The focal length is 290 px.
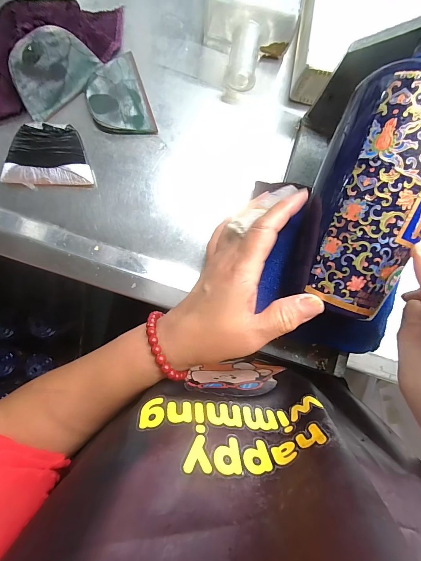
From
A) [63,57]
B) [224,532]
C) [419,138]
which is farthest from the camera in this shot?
[63,57]

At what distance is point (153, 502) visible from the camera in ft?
0.489

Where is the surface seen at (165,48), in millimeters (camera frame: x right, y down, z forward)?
(-48, -244, 310)

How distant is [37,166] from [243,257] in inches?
9.06

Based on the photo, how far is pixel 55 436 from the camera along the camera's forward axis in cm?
23.6

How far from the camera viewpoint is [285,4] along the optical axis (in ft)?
0.899

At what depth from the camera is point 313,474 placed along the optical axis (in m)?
0.156

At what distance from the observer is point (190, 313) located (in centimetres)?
21.4

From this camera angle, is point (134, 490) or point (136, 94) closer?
point (134, 490)

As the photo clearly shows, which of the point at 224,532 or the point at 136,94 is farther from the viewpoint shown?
the point at 136,94

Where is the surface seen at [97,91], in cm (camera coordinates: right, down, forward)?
(-11.3, -18.9, 29.3)

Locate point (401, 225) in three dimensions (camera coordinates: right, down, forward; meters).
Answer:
(0.122, -0.035, 0.187)

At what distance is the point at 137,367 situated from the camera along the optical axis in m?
0.223

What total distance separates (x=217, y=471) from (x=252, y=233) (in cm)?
15.5

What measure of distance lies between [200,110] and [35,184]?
0.610ft

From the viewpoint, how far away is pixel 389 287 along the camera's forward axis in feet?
0.682

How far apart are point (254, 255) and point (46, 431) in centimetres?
22.0

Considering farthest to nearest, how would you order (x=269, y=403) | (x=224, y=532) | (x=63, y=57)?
1. (x=63, y=57)
2. (x=269, y=403)
3. (x=224, y=532)

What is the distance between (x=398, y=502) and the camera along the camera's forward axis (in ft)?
0.591

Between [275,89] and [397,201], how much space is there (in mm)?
211

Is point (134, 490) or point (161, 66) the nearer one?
point (134, 490)

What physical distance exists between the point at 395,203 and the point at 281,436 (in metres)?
0.170

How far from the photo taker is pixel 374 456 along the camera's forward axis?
0.692 feet
